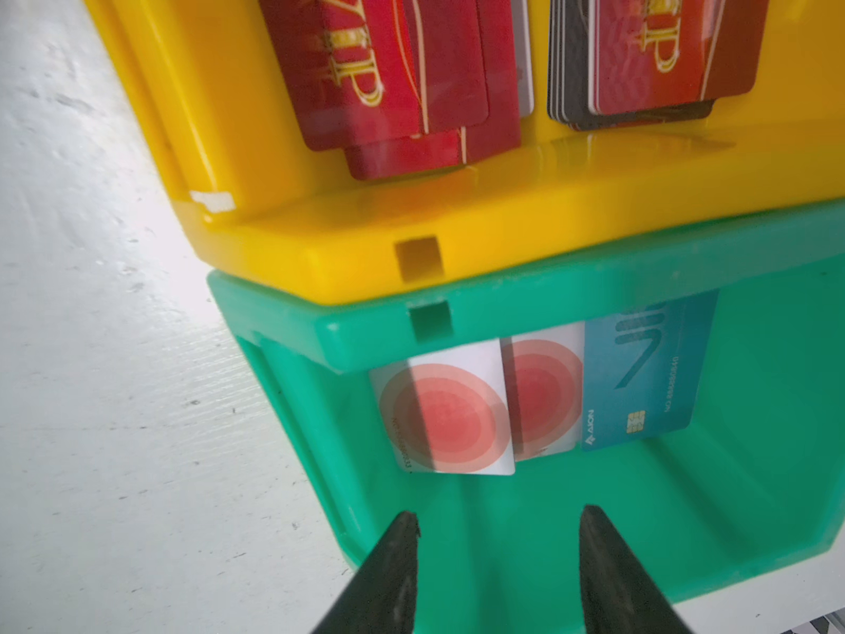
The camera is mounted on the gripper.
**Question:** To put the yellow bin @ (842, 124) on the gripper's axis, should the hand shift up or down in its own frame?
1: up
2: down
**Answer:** 1

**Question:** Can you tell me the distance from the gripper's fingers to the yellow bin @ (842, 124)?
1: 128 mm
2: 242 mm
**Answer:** 1

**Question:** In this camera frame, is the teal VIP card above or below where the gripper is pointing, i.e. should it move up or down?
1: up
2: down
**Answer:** 1

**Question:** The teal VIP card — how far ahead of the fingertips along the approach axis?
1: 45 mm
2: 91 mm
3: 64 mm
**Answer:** 3

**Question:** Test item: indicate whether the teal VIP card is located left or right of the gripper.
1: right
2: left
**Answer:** 1

